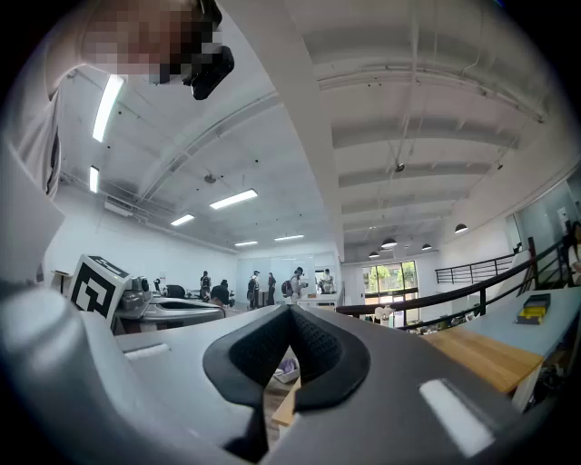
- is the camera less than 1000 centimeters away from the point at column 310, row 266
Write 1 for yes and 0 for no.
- 1
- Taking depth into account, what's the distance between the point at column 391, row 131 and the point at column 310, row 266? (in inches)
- 206.7 inches
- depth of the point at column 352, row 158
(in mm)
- 2736 millimeters
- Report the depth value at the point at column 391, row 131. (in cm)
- 186.2 centimeters
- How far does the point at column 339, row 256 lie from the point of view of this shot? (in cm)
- 567.8 centimeters
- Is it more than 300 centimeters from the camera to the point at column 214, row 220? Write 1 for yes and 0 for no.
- 1
